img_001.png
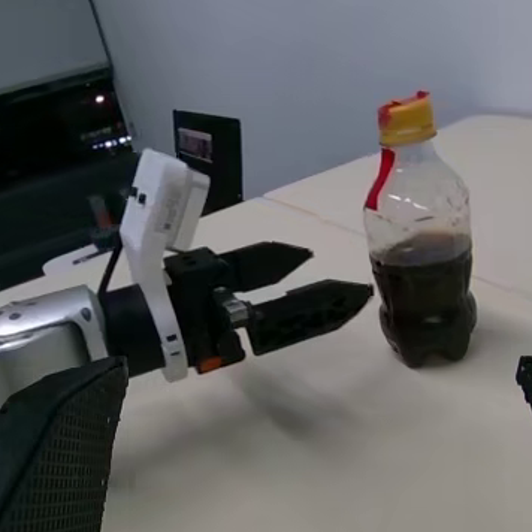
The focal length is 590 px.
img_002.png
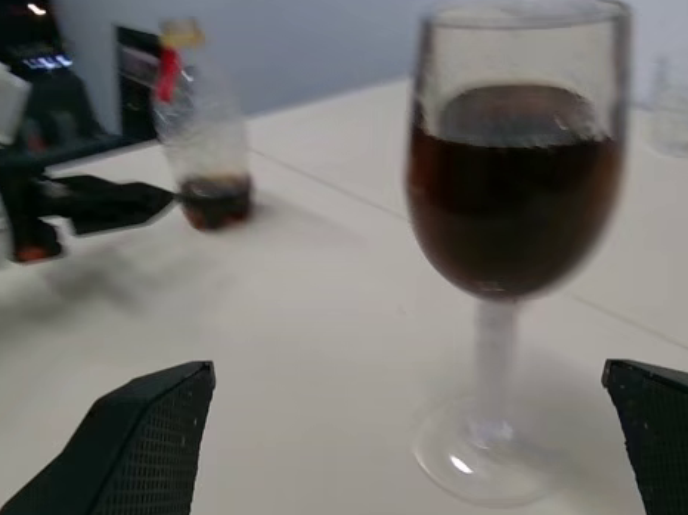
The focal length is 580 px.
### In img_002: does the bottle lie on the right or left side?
Left

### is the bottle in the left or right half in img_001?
Right

